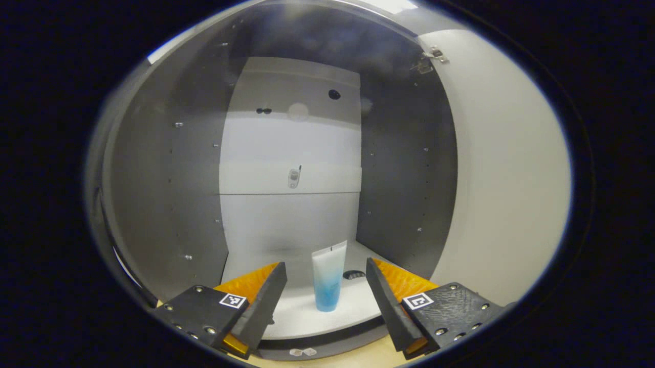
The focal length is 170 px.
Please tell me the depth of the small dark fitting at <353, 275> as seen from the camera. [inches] It's 11.5 in away.
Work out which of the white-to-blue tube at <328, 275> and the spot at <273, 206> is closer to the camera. Should be the white-to-blue tube at <328, 275>.
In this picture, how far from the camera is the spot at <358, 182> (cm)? The depth is 45.6 cm.
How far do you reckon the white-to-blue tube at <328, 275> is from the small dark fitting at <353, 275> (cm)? ~16.9 cm
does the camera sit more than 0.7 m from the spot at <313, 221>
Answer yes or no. no
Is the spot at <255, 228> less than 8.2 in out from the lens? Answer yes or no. no
